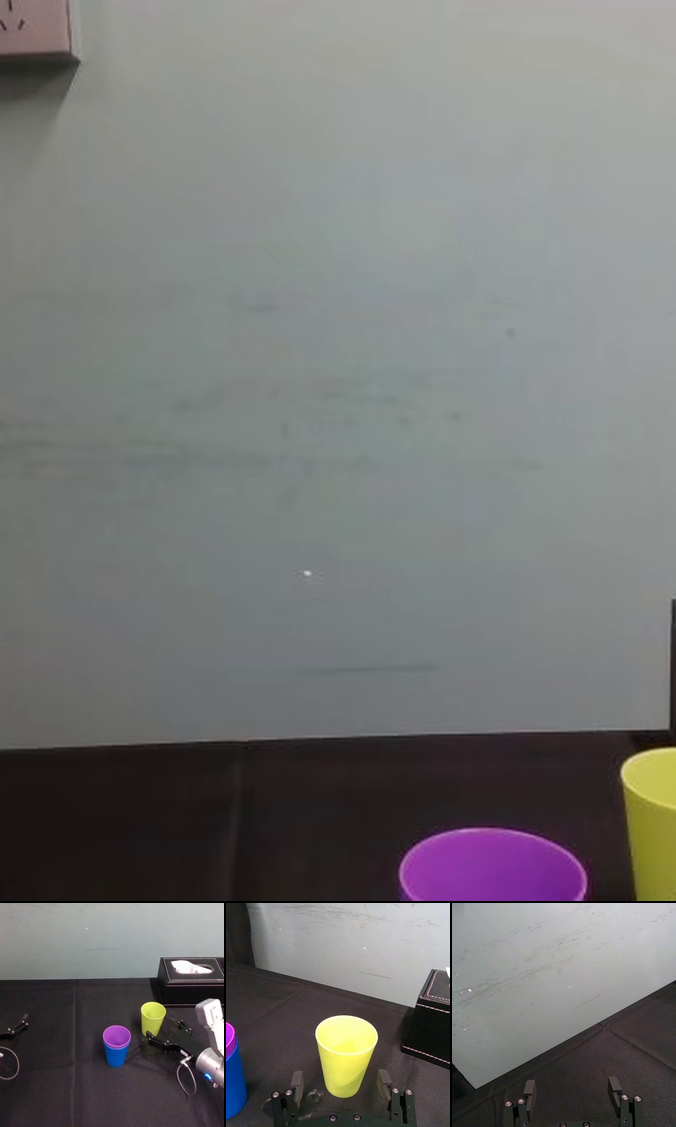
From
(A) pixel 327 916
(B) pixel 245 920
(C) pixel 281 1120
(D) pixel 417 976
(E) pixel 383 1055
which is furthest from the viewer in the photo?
(B) pixel 245 920

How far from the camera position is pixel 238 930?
73.3 centimetres

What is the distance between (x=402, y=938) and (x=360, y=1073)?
1.702 feet

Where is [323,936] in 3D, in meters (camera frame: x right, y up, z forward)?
(-0.055, 0.301, 0.705)

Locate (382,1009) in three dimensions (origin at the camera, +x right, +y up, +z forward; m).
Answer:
(0.092, 0.011, 0.389)

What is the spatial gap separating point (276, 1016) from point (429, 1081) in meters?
0.277

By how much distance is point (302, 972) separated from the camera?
84.3cm

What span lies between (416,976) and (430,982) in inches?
14.45

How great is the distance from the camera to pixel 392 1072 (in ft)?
0.824

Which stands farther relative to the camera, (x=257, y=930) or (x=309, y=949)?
(x=257, y=930)

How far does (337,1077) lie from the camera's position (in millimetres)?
190

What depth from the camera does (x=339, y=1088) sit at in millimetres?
203

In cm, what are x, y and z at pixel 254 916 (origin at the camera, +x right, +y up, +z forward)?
(-38.8, 45.8, 83.2)

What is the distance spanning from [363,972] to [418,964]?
19.2 centimetres

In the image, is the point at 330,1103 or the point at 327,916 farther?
the point at 327,916

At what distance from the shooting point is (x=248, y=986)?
1.505ft

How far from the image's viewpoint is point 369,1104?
210mm

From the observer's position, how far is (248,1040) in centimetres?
29.2

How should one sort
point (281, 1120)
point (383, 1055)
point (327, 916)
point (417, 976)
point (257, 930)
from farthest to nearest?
point (257, 930)
point (327, 916)
point (417, 976)
point (383, 1055)
point (281, 1120)

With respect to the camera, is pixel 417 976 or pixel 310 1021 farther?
pixel 417 976

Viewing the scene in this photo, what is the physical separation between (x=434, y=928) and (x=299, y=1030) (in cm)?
47.9

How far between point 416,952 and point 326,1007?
37.1cm

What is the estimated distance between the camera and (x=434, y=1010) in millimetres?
231
